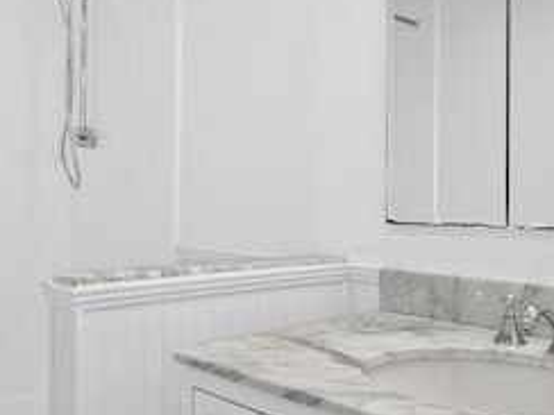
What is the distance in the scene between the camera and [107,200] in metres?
2.74

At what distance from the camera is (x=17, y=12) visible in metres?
2.88

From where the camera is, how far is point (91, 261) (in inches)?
111

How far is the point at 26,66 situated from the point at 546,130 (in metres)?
2.22

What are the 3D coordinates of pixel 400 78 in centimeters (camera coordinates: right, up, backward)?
(30, 31, -165)

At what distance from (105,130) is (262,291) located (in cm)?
139

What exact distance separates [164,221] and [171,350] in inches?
40.1

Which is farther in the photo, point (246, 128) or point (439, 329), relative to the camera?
point (246, 128)

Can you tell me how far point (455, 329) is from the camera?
1.46 m

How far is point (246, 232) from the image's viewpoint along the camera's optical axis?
2114 mm

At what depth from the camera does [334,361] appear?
1.20 metres

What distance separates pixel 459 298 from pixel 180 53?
53.4 inches

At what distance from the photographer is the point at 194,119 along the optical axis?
2.32 meters

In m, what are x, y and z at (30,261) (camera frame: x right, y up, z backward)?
(-1.00, -0.23, -2.90)

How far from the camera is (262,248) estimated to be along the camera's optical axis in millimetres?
2055

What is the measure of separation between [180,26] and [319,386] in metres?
1.67

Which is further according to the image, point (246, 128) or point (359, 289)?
point (246, 128)

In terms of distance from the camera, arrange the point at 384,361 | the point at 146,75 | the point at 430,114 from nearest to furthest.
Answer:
the point at 384,361
the point at 430,114
the point at 146,75

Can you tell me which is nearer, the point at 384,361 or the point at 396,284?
the point at 384,361

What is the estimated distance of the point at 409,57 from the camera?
1.63m

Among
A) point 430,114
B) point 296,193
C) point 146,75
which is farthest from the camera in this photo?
point 146,75

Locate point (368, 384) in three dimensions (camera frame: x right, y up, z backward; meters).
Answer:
(0.14, -0.28, -1.06)

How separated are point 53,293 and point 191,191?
0.99 m
